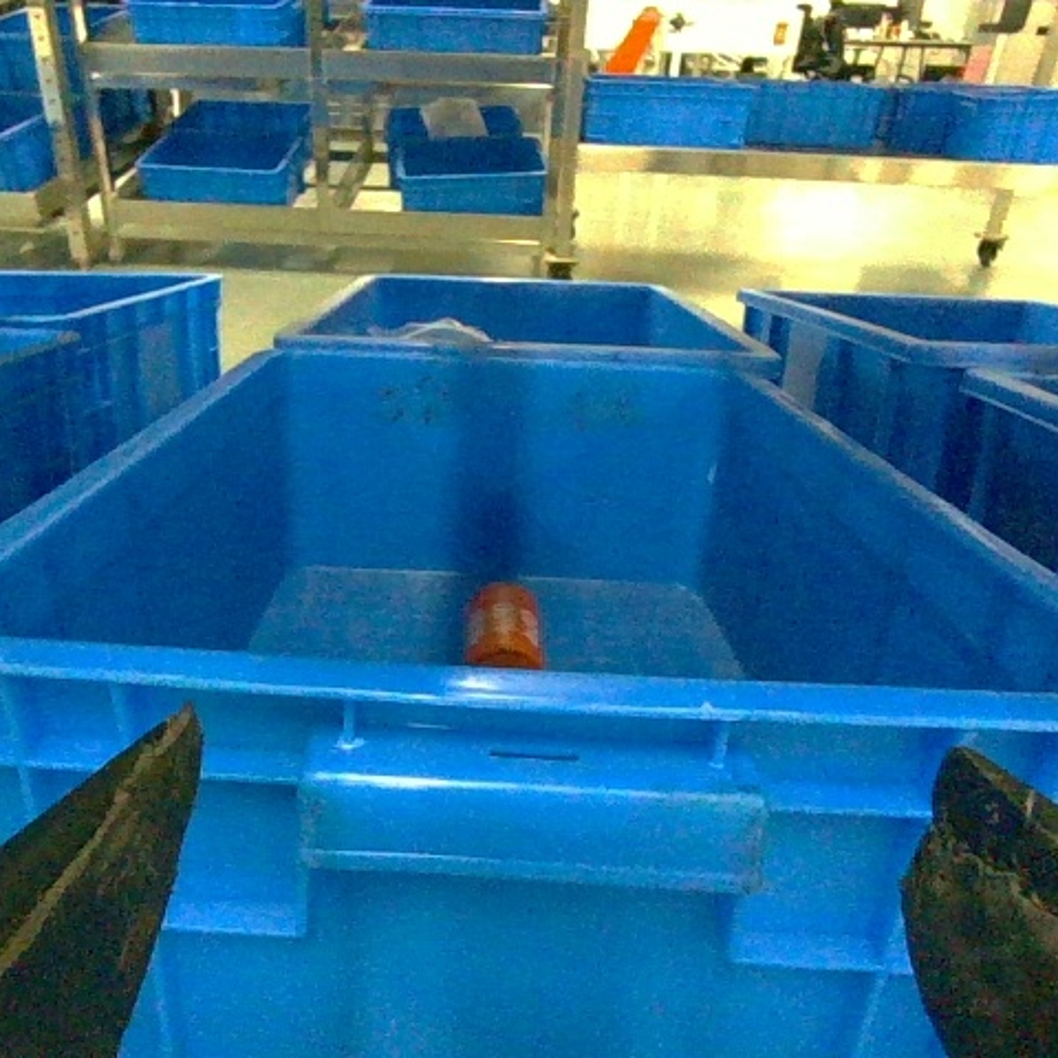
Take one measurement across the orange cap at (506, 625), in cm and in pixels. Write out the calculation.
Physical span ≈ 4.0 cm
Edge pixels: (466, 625), (541, 625)
Span in the image = 541 − 466 = 75 px
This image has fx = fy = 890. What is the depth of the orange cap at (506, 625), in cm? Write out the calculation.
Distance = focal length × physical span / span in the image = 890 × 4.0 / 75 = 47.5 cm
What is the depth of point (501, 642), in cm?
45.4
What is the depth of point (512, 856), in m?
0.193
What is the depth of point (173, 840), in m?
0.095
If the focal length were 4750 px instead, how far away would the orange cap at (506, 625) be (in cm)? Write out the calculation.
Distance = focal length × physical span / span in the image = 4750 × 4.0 / 75 = 253.3 cm
